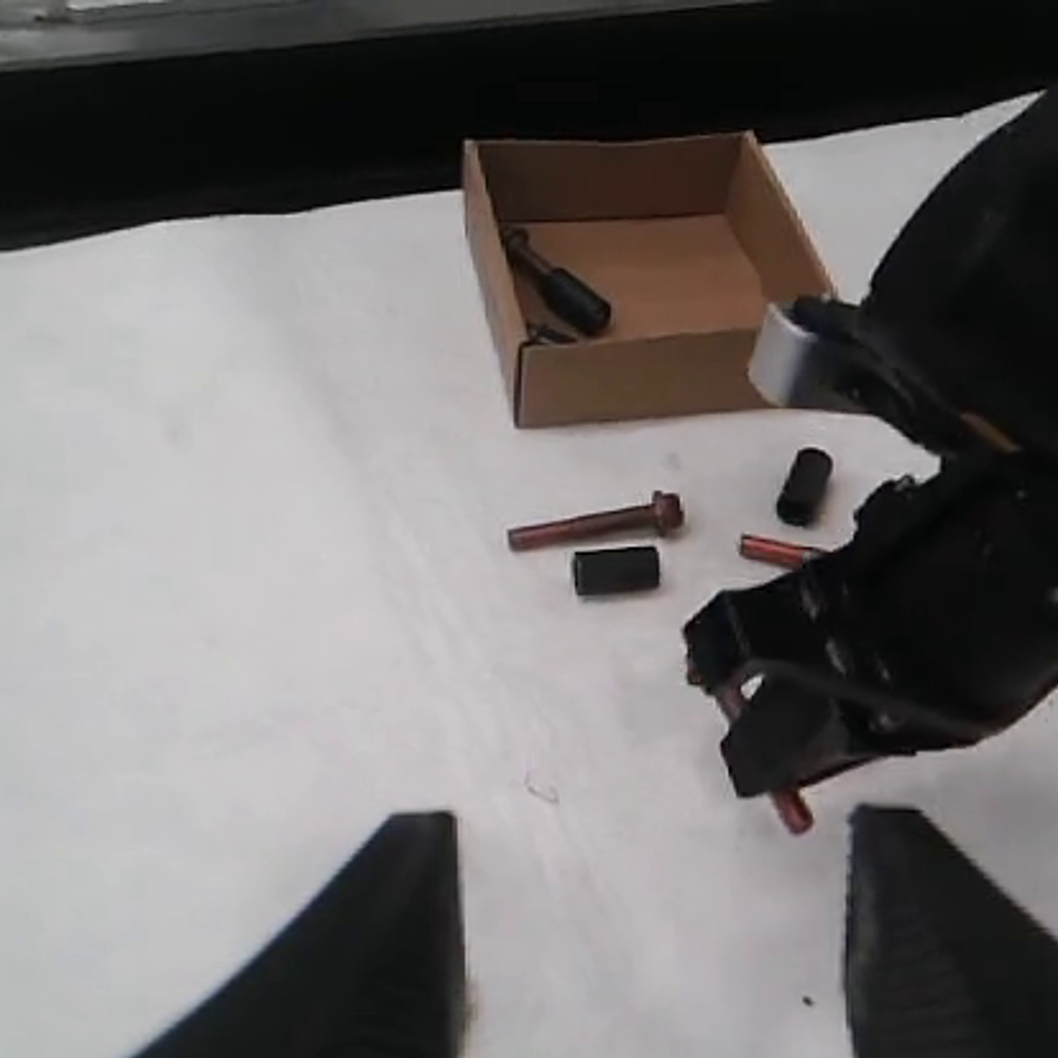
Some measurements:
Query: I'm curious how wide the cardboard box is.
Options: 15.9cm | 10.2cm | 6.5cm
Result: 15.9cm
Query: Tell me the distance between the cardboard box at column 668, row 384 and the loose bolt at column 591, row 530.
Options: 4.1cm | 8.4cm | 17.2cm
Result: 8.4cm
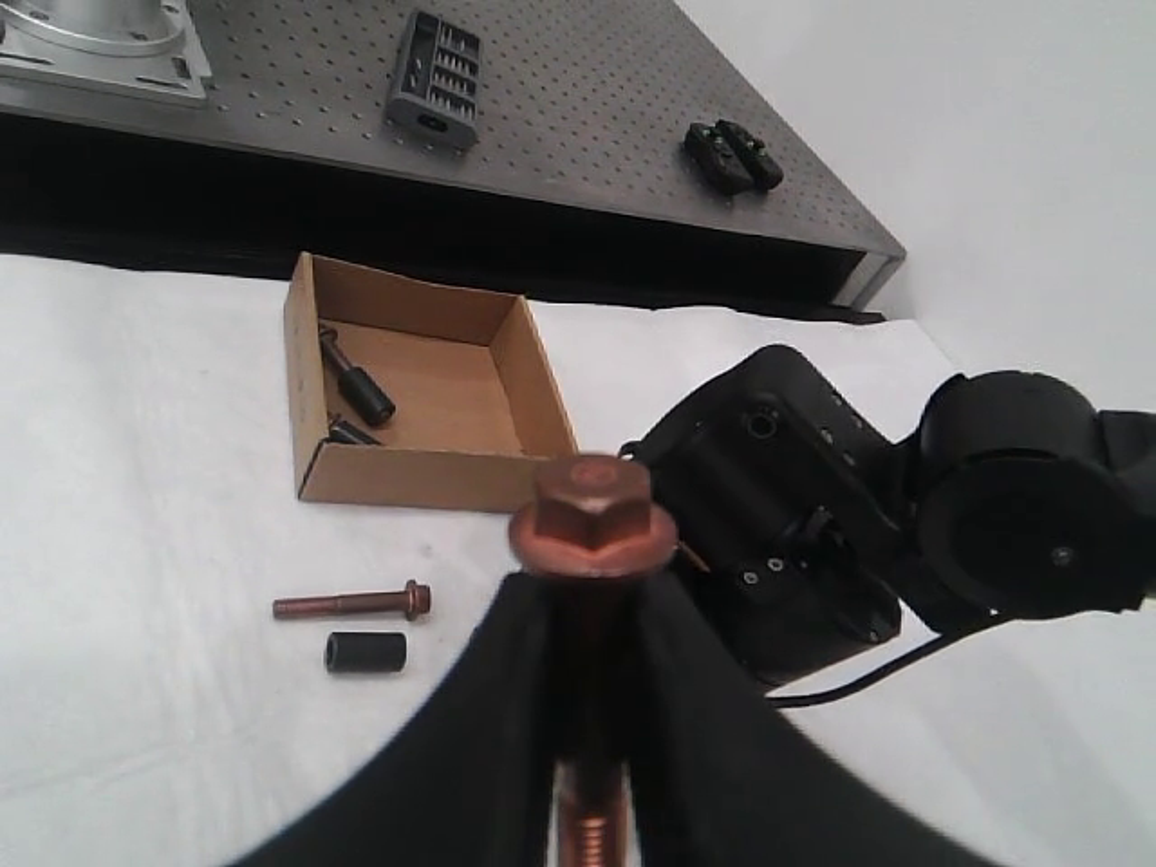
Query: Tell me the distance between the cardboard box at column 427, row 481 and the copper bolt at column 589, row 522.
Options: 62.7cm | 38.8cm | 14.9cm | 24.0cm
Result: 38.8cm
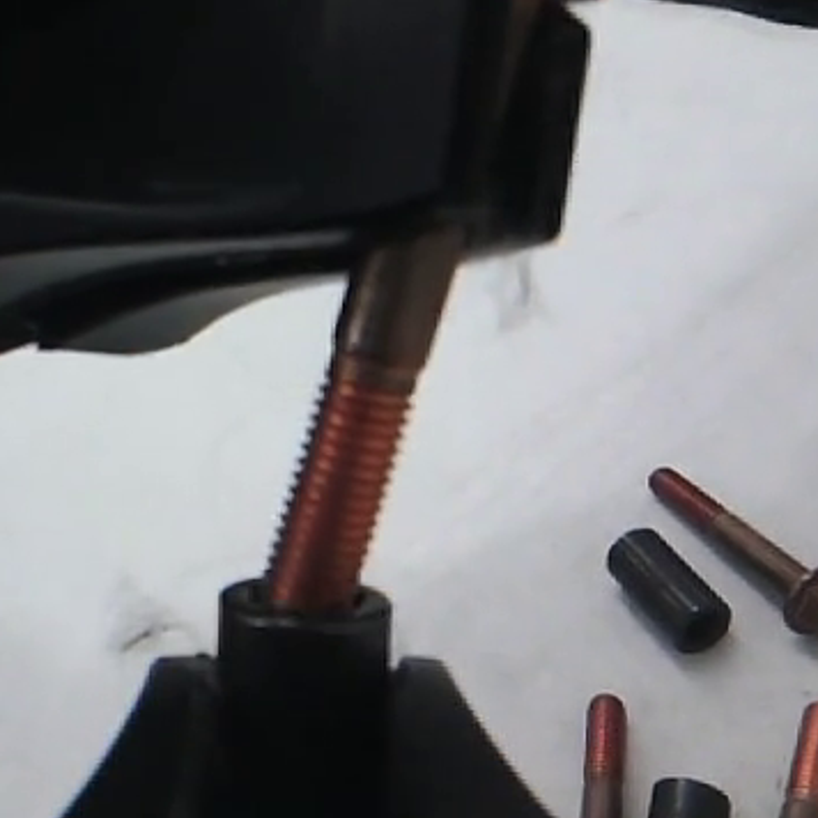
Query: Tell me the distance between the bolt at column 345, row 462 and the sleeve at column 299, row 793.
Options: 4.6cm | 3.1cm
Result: 3.1cm
